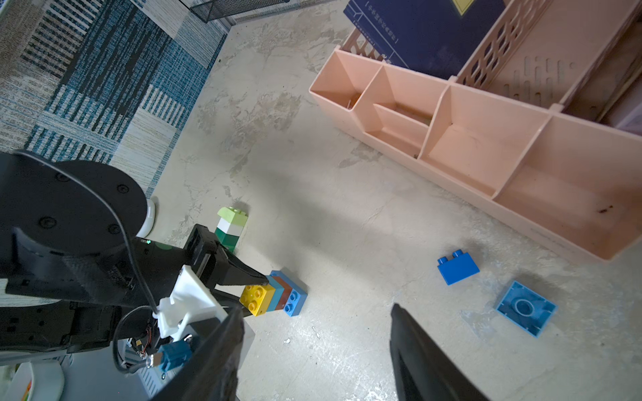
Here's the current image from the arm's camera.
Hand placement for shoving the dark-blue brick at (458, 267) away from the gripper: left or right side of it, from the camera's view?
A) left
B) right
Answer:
A
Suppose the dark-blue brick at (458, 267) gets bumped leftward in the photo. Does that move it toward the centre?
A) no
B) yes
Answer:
B
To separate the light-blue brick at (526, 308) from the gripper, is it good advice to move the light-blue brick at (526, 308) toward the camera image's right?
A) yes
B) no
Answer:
A
